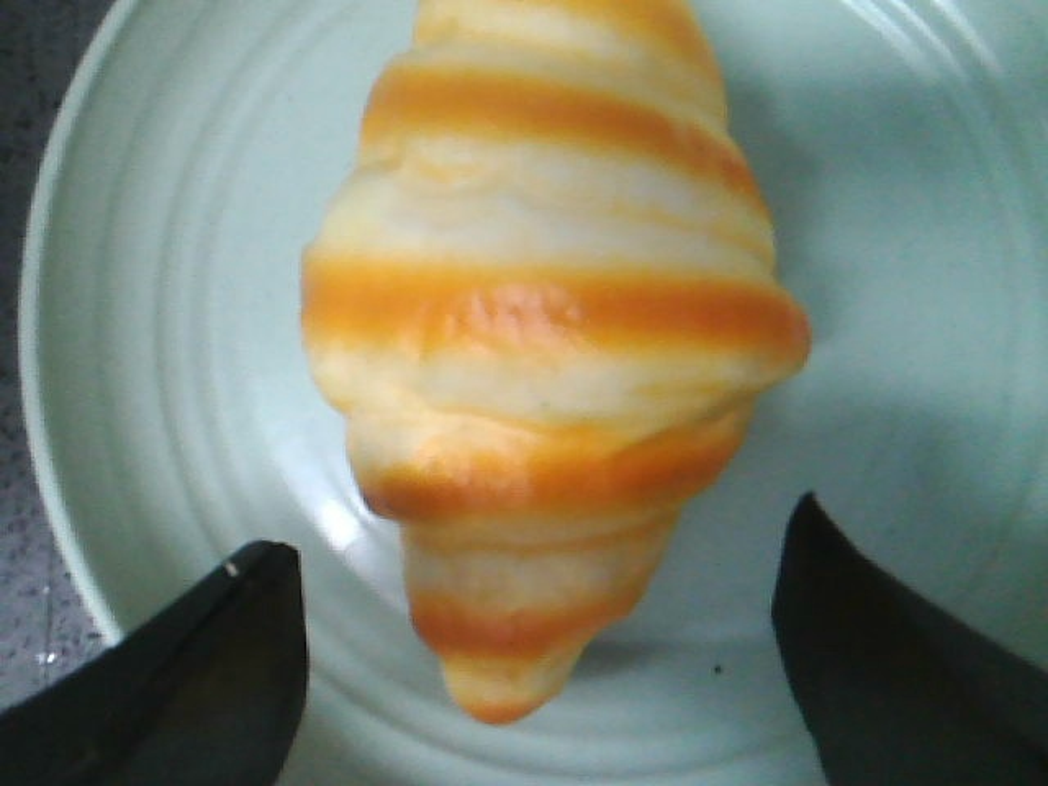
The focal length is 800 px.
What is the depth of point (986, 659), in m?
0.08
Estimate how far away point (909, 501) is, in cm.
14.9
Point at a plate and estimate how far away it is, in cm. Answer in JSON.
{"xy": [889, 118], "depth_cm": 15.2}
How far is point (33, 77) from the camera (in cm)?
17.3
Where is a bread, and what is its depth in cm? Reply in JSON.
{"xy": [551, 323], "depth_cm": 10.8}
